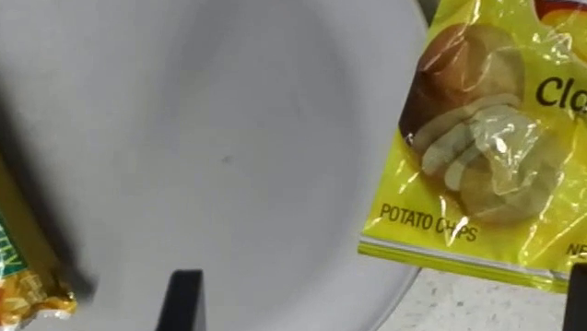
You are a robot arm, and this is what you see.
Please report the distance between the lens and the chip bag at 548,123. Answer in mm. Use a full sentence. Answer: The camera is separated from the chip bag at 548,123 by 224mm.
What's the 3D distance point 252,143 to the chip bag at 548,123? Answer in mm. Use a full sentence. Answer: The actual distance between point 252,143 and the chip bag at 548,123 is close to 116mm.
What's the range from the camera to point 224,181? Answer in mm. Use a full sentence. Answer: Point 224,181 appears at a camera distance of 288mm.
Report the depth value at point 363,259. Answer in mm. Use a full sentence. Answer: From the lens, point 363,259 is about 299mm away.
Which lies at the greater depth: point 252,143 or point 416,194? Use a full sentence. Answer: Comparing point 252,143 with point 416,194, the object at greater depth is point 252,143.
